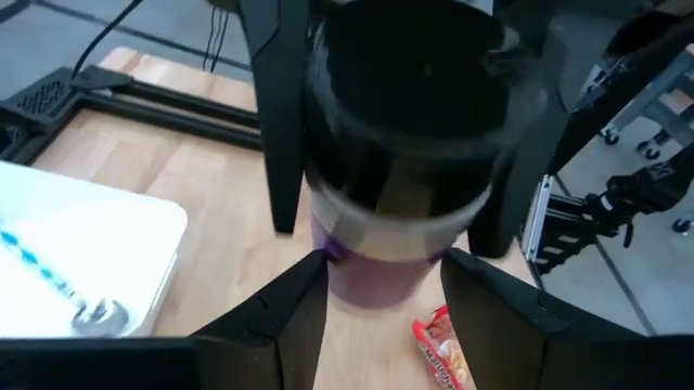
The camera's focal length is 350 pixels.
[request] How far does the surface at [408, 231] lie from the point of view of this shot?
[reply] About 7.6 centimeters.
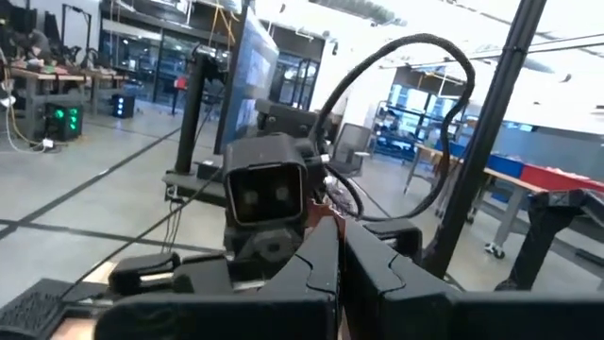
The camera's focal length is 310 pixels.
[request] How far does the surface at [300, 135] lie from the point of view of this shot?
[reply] About 25.2 centimeters.
